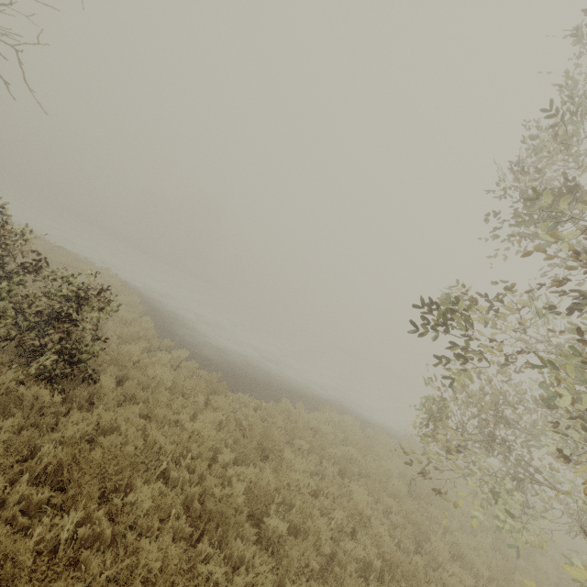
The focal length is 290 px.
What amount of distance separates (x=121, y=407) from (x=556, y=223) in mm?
7674

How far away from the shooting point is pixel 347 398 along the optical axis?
19281mm

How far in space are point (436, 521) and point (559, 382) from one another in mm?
6520

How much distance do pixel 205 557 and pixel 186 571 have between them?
0.30 m

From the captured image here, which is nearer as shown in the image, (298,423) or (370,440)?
(298,423)

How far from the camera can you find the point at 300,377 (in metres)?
18.4

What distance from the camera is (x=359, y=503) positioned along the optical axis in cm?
652

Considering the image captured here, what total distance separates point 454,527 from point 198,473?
7.34 metres

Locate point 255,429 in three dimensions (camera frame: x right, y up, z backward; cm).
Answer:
(-96, -342, -737)

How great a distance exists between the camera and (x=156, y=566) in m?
3.15

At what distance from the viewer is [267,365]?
17.0 metres

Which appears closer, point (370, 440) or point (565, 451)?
point (565, 451)

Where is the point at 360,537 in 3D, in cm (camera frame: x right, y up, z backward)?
(130, -469, -565)

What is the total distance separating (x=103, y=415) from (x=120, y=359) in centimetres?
222

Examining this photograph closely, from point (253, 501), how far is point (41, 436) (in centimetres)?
351

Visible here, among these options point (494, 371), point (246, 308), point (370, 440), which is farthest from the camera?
point (494, 371)

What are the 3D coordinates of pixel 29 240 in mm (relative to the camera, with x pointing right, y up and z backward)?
(-5401, 1080, -6012)

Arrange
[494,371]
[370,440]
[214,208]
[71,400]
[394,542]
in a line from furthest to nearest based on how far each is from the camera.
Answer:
1. [494,371]
2. [214,208]
3. [370,440]
4. [394,542]
5. [71,400]

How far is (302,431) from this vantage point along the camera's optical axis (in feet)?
28.6

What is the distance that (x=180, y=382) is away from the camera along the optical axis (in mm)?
7863

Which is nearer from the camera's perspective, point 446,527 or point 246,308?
point 446,527

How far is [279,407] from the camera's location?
9.82m
